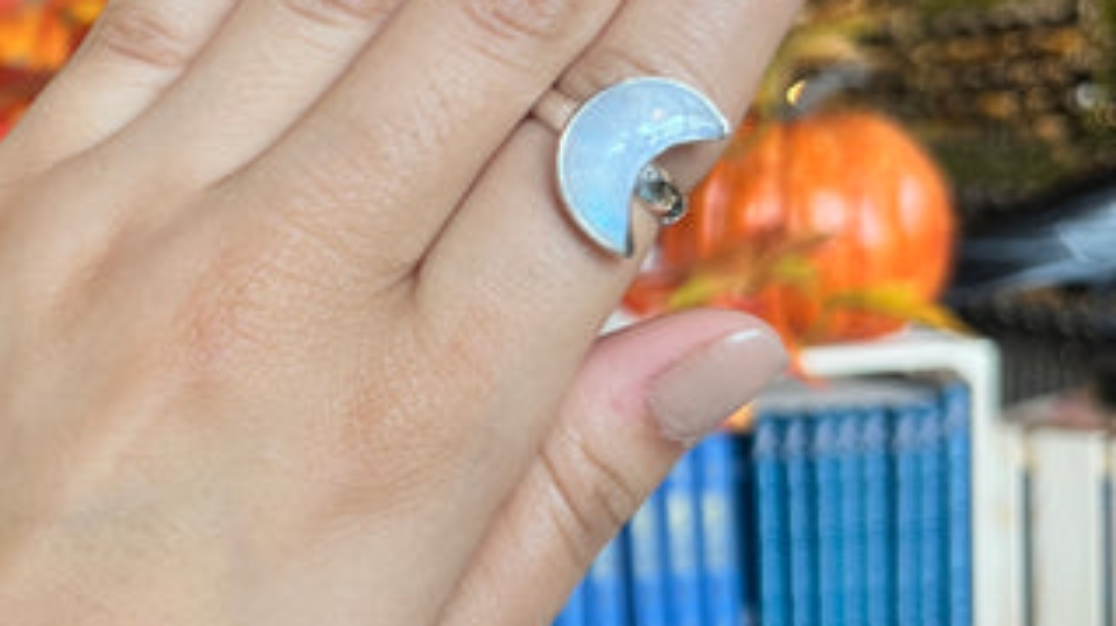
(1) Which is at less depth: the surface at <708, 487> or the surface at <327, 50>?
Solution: the surface at <327, 50>
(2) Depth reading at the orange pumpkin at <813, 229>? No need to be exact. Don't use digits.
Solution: fifty-five inches
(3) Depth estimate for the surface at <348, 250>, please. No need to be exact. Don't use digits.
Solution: thirty-three inches
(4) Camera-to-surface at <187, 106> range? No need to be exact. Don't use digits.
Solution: thirty-five inches
